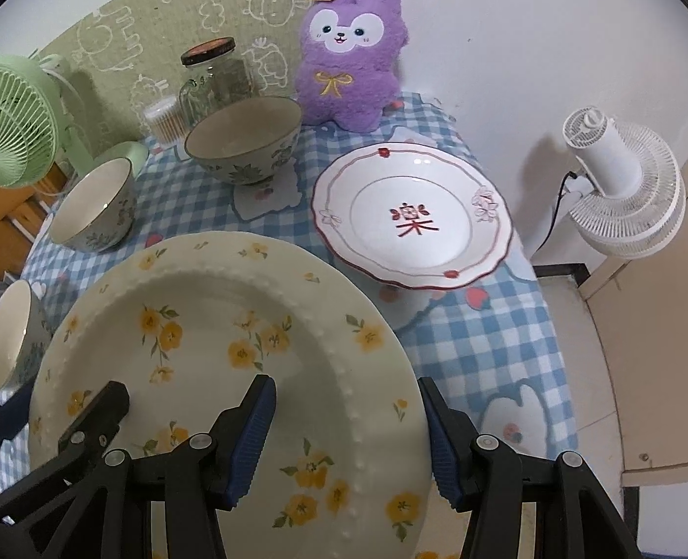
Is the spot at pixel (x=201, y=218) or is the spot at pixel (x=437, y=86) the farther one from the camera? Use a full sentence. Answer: For the spot at pixel (x=201, y=218) versus the spot at pixel (x=437, y=86), the deeper object is the spot at pixel (x=437, y=86).
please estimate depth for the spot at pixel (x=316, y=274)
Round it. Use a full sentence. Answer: The spot at pixel (x=316, y=274) appears at a camera distance of 12 centimeters.
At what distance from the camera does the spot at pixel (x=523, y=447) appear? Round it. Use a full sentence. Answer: The spot at pixel (x=523, y=447) is at a depth of 17 centimeters.
